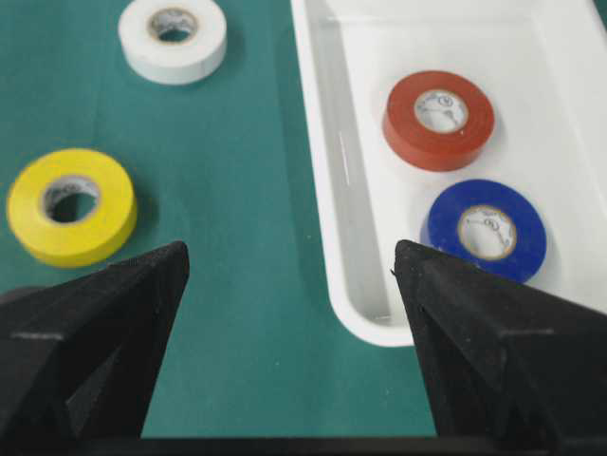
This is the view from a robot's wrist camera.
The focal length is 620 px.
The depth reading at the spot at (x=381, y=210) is 392 millimeters.
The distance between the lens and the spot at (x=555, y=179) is 414 millimeters.
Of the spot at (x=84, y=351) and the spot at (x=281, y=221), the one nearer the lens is the spot at (x=84, y=351).
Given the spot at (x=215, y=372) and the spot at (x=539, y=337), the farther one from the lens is the spot at (x=215, y=372).
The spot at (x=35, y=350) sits 85 millimeters from the camera.
